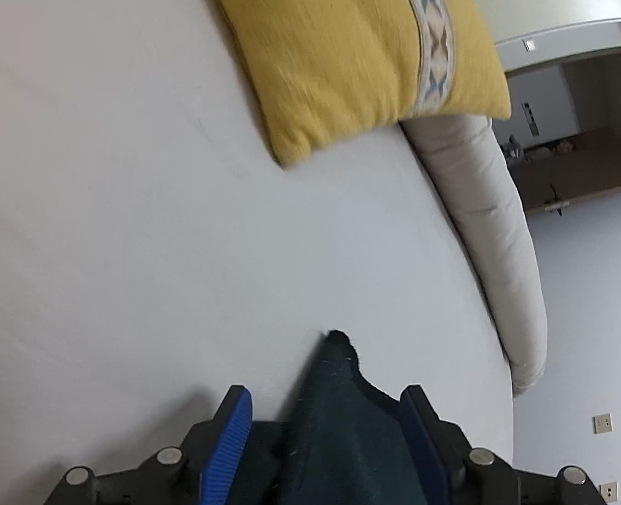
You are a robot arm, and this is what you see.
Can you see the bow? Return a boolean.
False
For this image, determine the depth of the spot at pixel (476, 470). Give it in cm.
Around 6.0 centimeters
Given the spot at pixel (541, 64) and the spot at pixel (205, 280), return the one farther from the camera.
The spot at pixel (541, 64)
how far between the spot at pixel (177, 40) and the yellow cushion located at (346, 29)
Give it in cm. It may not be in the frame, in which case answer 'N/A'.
Around 12.5 centimeters
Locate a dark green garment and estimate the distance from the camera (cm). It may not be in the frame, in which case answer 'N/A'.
(346, 472), 15.5 centimeters
